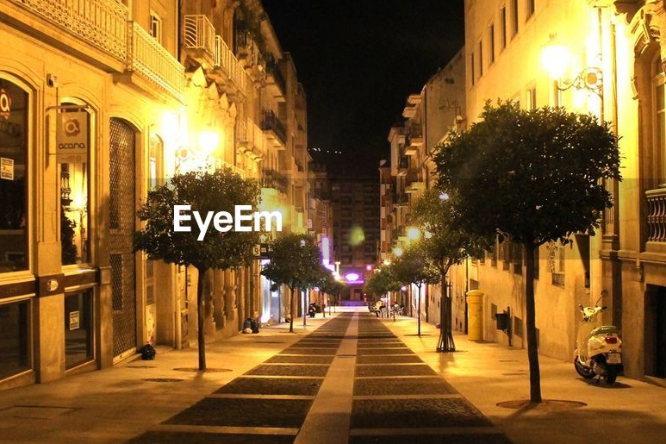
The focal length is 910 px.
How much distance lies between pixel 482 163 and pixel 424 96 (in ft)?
169

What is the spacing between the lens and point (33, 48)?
596 inches

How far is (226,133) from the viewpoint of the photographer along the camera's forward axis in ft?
109

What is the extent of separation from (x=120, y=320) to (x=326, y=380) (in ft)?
20.8

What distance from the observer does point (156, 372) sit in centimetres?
1722

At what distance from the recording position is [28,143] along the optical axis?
15.3 metres

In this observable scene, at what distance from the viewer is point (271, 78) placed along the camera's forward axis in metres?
48.4

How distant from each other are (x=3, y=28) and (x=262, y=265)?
96.8ft

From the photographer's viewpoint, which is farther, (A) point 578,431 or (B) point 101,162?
(B) point 101,162

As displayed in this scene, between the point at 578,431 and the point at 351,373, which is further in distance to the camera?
the point at 351,373

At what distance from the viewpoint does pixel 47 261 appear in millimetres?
15474

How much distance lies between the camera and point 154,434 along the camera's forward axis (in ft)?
32.8

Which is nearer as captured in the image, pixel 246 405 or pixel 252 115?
pixel 246 405

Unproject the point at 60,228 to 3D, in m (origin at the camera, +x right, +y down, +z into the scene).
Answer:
(-5.03, 0.11, 16.63)

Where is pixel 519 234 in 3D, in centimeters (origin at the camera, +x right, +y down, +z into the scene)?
(260, 17, 1273)

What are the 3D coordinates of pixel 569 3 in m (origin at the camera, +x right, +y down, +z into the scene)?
(5.30, -4.88, 20.37)

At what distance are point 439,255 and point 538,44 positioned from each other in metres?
6.30

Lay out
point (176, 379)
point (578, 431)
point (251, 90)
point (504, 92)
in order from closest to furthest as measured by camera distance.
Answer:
point (578, 431) → point (176, 379) → point (504, 92) → point (251, 90)

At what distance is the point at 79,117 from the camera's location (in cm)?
1590

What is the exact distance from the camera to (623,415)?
36.8ft

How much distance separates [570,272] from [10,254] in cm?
1177

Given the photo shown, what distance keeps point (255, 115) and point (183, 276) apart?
65.5ft

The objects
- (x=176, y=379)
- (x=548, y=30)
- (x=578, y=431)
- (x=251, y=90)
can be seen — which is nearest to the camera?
(x=578, y=431)
